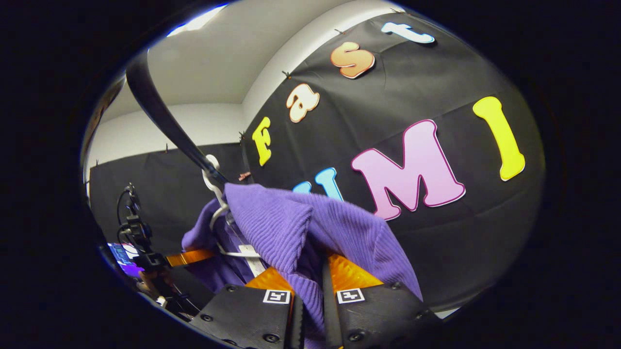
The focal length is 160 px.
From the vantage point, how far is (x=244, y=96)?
2.036 m

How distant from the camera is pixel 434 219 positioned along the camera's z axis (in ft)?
1.169

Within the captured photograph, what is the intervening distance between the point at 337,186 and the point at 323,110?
0.380m

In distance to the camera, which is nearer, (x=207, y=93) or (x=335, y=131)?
(x=335, y=131)

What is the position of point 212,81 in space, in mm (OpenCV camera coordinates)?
(-1430, -1594, 1465)

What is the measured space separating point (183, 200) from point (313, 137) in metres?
1.179

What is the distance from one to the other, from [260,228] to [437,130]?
499 millimetres

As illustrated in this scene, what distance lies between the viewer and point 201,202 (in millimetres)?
1048

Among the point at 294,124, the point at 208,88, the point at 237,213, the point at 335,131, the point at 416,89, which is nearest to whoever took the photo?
the point at 237,213

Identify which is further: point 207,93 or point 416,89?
point 207,93

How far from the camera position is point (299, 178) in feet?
2.534

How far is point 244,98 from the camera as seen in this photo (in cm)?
205.7

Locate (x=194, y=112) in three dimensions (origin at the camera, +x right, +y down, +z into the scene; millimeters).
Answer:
(-1765, -1125, 1648)

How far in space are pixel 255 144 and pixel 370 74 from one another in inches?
36.94

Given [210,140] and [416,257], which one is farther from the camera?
[210,140]

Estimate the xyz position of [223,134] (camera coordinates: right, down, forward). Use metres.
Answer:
(-1.158, -0.656, 1.751)

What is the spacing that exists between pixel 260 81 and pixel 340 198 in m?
2.087

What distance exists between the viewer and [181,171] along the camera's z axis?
102.8 centimetres

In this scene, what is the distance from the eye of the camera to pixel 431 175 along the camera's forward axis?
34.9cm

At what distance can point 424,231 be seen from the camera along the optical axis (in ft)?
1.258

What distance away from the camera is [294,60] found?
1157mm

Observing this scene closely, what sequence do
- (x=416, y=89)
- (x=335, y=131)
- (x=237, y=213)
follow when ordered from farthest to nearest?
(x=335, y=131)
(x=416, y=89)
(x=237, y=213)

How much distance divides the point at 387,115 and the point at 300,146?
442 mm
